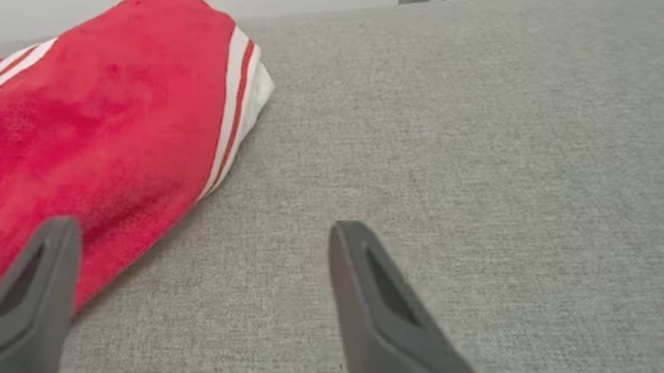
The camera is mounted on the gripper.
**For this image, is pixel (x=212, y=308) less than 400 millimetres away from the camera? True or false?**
true

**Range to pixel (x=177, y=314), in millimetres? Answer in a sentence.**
The camera is separated from pixel (x=177, y=314) by 206 millimetres.

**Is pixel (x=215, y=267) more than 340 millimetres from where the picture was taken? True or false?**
false

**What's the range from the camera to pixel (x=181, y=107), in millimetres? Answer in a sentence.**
Pixel (x=181, y=107) sits 226 millimetres from the camera.

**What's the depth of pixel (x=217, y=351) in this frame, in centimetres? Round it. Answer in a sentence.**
Relative to the camera, pixel (x=217, y=351) sits at a depth of 20 centimetres.

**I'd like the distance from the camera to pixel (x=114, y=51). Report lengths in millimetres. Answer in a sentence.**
The camera is separated from pixel (x=114, y=51) by 230 millimetres.

